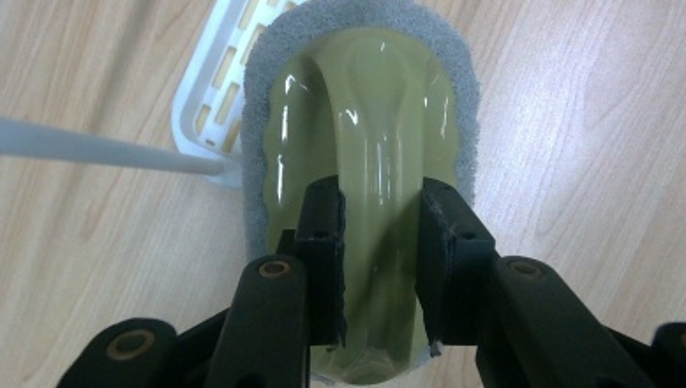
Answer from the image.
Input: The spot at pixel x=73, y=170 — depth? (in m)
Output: 0.21 metres.
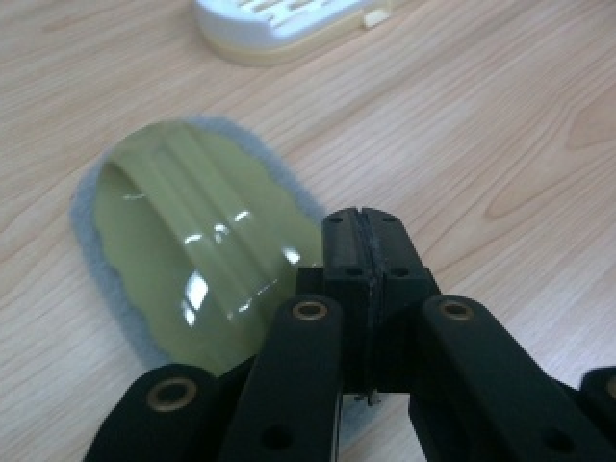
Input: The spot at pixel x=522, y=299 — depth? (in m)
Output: 0.16 metres.
